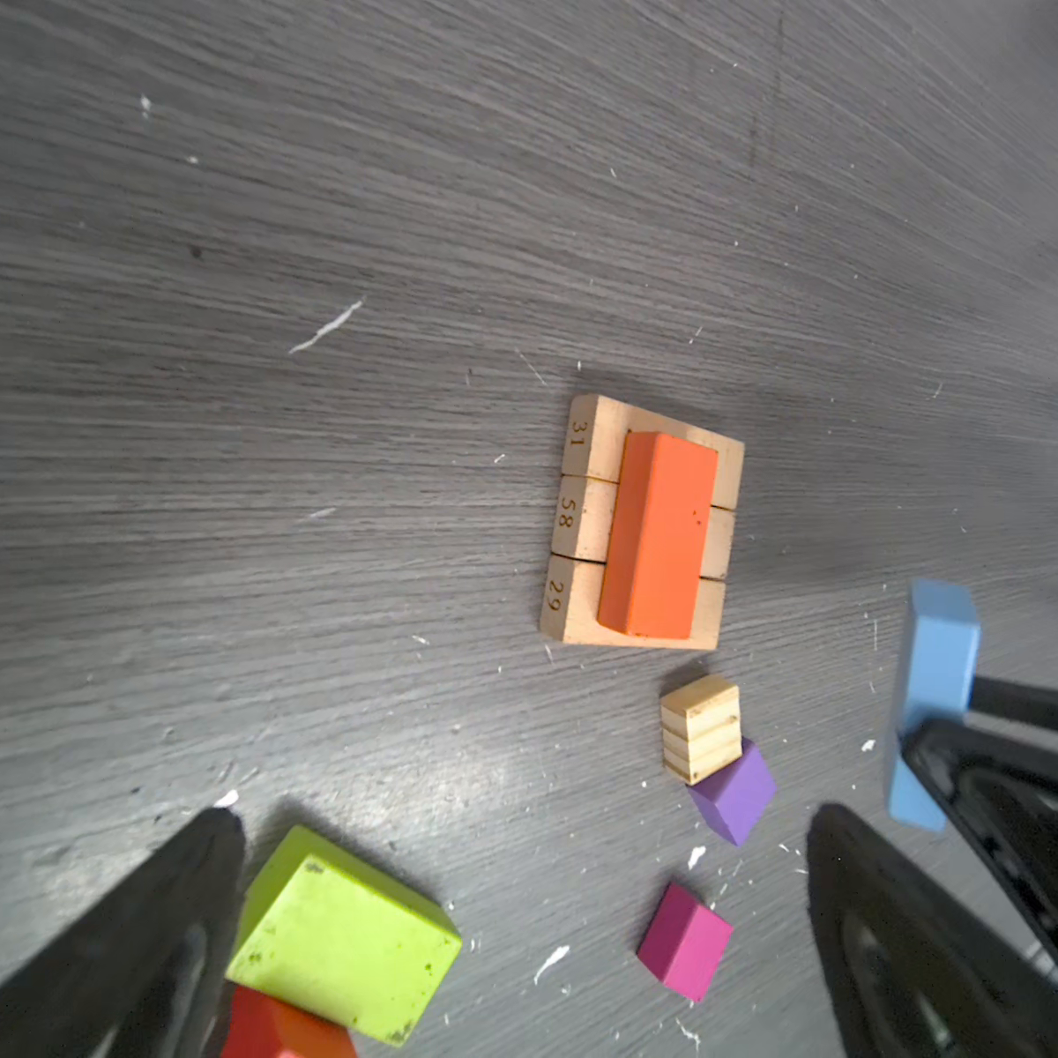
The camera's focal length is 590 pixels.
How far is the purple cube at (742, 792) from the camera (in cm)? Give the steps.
Actual span: about 3.3 cm
Edge pixels: (708, 823), (768, 770)
Apparent span = sqrt((768 - 708)^2 + (823 - 770)^2) = 80 px
Distance from the camera = focal length * actual span / apparent span = 590 * 3.3 / 80 = 24.3 cm
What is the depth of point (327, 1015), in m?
0.153
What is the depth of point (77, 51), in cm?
12.4
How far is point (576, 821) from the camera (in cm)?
21.3
